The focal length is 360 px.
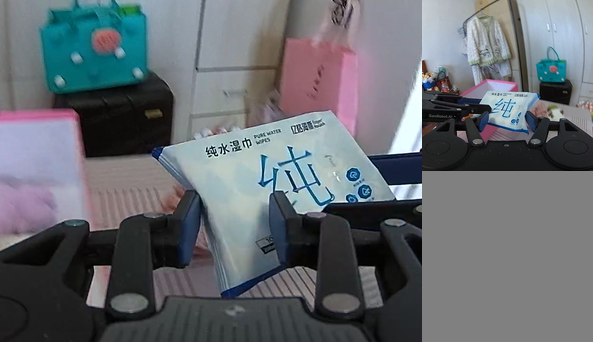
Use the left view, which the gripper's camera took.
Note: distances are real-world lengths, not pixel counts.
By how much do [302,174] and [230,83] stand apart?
1219 millimetres

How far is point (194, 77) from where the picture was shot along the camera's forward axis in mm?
1271

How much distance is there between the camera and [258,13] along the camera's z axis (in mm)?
1206

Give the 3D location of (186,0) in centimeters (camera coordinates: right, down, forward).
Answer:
(-8.4, -55.4, 108.3)

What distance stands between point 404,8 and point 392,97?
23.6 cm

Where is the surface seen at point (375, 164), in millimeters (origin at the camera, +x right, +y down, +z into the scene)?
(95, -2, 194)

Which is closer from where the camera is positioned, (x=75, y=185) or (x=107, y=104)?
(x=75, y=185)

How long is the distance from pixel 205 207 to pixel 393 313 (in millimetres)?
107

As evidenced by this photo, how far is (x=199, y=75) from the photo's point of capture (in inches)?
50.26

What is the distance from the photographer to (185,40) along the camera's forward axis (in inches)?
46.12

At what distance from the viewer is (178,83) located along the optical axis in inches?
49.62

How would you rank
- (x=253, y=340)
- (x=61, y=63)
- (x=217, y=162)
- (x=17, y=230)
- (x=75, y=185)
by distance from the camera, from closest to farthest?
1. (x=253, y=340)
2. (x=217, y=162)
3. (x=17, y=230)
4. (x=75, y=185)
5. (x=61, y=63)

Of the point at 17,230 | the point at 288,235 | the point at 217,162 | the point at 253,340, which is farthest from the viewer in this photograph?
the point at 17,230

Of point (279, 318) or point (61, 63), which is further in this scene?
point (61, 63)

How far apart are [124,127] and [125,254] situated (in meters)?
0.97

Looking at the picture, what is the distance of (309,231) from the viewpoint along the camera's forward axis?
11.0 centimetres

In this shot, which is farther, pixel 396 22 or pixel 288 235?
pixel 396 22

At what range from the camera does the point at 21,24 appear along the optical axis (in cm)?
92.3

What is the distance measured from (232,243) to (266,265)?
17 mm

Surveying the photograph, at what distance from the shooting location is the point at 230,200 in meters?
0.16

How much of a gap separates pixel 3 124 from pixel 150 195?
7.95 inches

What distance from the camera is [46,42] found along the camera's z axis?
2.696ft

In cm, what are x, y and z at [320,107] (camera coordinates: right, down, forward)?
(32.7, -18.5, 102.9)
